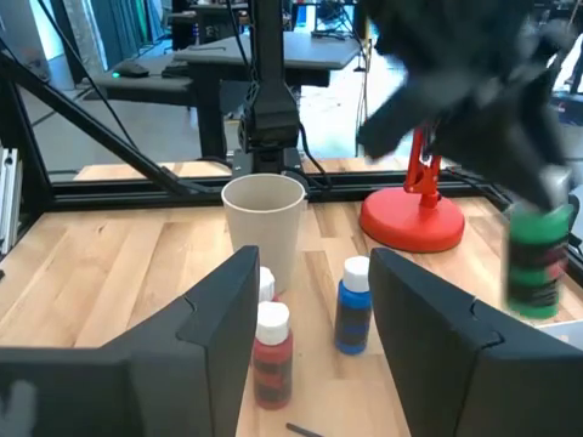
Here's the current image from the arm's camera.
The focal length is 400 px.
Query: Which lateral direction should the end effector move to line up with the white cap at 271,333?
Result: left
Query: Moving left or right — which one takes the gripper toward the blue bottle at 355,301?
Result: right
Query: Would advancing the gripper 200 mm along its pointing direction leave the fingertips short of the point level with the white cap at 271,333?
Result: no
